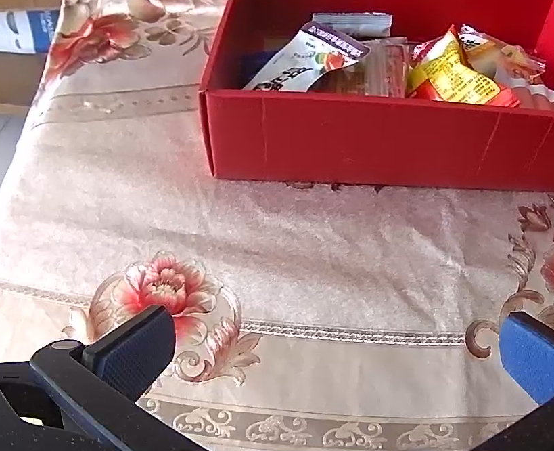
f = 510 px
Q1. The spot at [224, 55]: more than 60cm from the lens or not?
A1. Nope.

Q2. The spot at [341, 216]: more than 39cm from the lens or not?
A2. Nope.

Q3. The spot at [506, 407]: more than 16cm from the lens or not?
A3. Yep.

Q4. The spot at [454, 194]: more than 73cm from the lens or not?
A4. Nope.

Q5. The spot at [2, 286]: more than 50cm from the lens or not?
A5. Nope.

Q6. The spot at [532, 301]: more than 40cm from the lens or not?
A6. Nope.

